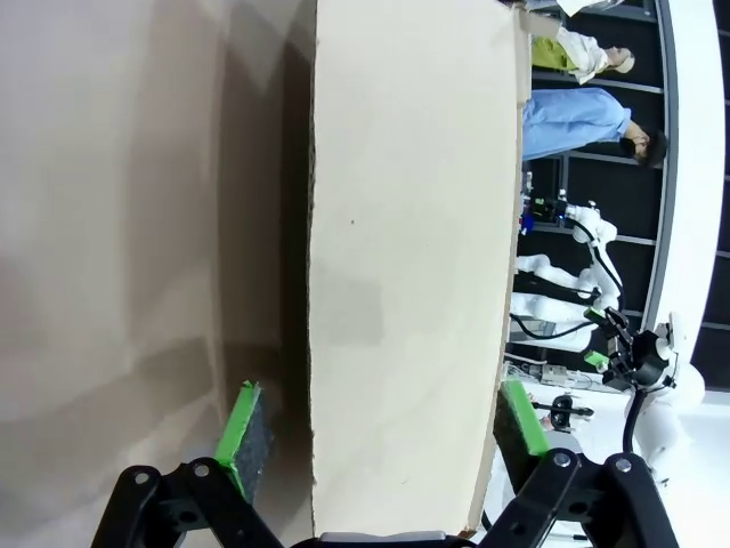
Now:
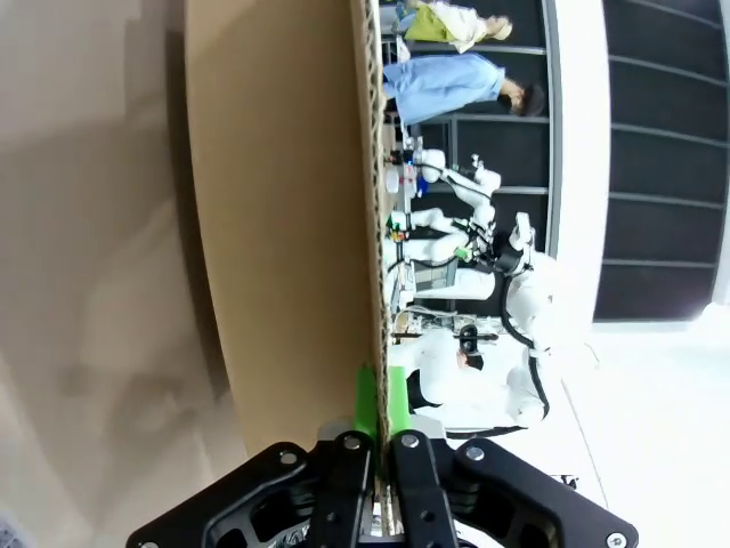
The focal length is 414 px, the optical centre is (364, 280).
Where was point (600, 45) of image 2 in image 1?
[718, 87]
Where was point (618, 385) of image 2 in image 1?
[698, 462]
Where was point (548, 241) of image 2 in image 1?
[649, 298]
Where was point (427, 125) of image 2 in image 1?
[539, 159]
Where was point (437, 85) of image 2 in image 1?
[561, 118]
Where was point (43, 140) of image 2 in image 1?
out of view
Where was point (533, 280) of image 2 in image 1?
[672, 396]
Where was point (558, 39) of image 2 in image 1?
[676, 78]
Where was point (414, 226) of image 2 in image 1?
[517, 271]
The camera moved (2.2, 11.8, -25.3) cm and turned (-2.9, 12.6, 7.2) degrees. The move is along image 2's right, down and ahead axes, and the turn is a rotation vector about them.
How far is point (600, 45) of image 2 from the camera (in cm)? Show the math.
Match in image 1: (718, 87)
Lens distortion: too large to triangulate
Depth ≈ 370.9 cm
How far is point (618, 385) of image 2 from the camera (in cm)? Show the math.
Match in image 1: (698, 462)
Lens distortion: too large to triangulate
Depth ≈ 399.9 cm
